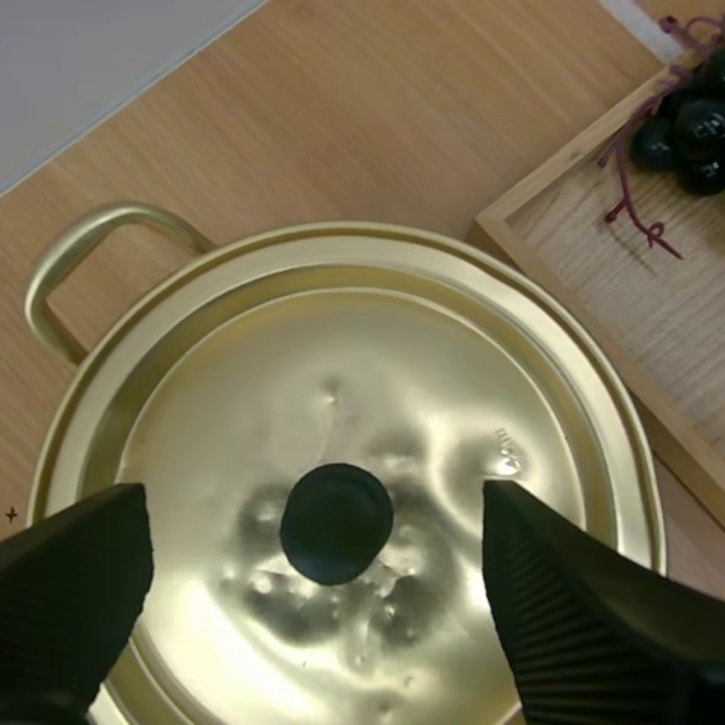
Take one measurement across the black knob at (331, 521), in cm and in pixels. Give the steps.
Physical size ≈ 2.4 cm
Endpoints: (290, 493), (378, 552)
Size in pixels = √((378 − 290)² + (552 − 493)²) = 106 px
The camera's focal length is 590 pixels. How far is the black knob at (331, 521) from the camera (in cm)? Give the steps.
Distance = focal length × physical size ÷ size in pixels = 590 × 2.4 ÷ 106 = 13.4 cm
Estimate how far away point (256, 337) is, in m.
0.17
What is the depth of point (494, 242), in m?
0.22
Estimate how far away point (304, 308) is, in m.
0.17
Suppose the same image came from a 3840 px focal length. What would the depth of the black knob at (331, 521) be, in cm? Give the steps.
Distance = focal length × physical size ÷ size in pixels = 3840 × 2.4 ÷ 106 = 86.9 cm
